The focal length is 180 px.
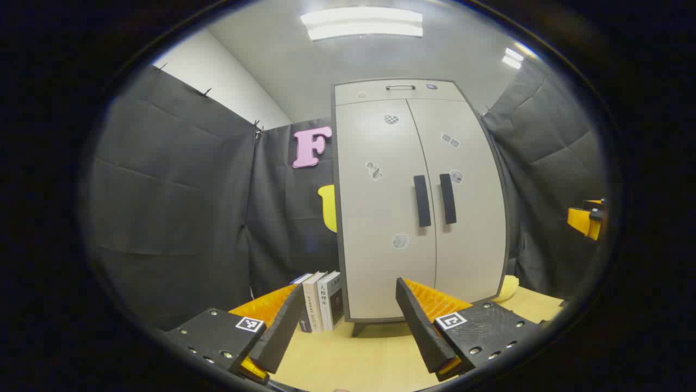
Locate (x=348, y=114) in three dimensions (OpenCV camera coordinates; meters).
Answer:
(0.009, -0.346, 0.572)

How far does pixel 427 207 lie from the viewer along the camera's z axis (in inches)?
17.08

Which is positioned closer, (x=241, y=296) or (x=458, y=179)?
(x=458, y=179)

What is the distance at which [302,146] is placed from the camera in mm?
1207

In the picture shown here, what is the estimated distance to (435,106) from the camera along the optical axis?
51.4cm

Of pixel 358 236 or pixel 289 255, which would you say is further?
pixel 289 255

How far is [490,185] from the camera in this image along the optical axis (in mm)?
433

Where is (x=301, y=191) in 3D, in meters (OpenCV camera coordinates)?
(-0.297, -0.044, 1.118)

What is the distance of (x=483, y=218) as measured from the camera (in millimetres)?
424

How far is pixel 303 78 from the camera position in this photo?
1.72 metres

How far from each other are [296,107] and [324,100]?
18.99 inches

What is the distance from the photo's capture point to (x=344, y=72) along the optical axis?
5.471 ft

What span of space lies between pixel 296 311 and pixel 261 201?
3.737 feet

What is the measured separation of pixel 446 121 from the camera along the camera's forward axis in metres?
0.49

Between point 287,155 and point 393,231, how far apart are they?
3.381ft

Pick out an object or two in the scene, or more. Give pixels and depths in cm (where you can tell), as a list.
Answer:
- shoe cabinet [418, 201]: 44.4 cm
- wooden table [348, 359]
- narrow top drawer [399, 91]: 55.5 cm

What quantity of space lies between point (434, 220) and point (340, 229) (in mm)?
282

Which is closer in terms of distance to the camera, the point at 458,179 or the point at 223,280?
the point at 458,179
